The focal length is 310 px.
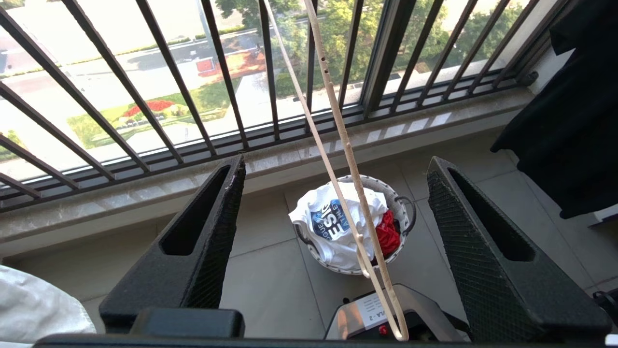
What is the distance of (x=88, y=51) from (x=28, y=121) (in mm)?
313

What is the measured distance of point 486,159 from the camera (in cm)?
162.5

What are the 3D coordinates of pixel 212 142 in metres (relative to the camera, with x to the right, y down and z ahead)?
(-0.374, -0.136, 1.220)

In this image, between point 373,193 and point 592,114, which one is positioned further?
point 373,193

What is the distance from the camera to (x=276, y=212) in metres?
1.448

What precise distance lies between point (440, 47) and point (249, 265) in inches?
44.67

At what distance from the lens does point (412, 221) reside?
1060 mm

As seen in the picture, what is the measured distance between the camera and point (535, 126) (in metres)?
0.892

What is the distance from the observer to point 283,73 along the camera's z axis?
0.990 m

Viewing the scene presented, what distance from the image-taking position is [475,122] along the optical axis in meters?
1.507

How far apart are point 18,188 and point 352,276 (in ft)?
4.085

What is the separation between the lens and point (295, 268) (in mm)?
1365

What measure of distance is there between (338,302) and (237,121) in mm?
842

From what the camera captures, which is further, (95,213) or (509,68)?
(509,68)

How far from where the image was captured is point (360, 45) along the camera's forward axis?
0.998 m

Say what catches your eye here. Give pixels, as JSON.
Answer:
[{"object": "laundry basket", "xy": [393, 188]}, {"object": "thin wire hanger", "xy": [346, 144]}]

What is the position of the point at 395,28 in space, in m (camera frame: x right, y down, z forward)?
(0.262, -0.454, 0.958)

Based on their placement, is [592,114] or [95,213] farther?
[95,213]
